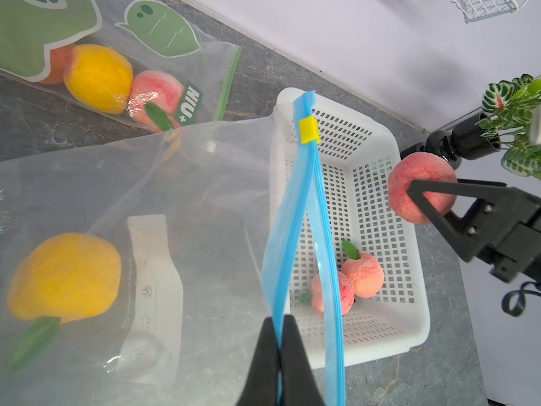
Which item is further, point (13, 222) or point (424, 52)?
point (424, 52)

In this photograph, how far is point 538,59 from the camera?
1.752 feet

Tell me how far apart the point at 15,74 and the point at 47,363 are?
0.288m

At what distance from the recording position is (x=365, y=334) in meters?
0.320

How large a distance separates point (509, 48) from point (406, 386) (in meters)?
0.726

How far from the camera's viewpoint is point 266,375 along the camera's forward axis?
0.066 m

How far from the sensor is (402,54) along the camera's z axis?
1.767 ft

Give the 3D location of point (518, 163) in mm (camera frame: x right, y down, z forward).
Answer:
(466, -70, 419)

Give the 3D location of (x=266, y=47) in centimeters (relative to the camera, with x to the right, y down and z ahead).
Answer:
(-0.7, -31.8, 49.5)

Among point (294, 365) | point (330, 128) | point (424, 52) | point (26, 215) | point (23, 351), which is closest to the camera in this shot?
point (294, 365)

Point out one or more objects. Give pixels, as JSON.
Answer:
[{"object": "yellow slider", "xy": [309, 129]}, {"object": "yellow fruit", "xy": [65, 277]}, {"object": "clear zip-top bag", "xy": [191, 211]}]

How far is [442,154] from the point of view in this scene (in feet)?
1.775

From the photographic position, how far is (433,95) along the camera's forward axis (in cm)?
64.0

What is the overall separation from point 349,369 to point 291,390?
1.337 ft

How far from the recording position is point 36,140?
0.894 ft

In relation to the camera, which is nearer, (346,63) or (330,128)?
(330,128)

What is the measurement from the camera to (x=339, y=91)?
0.578 m

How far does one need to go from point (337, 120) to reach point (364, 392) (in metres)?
0.437
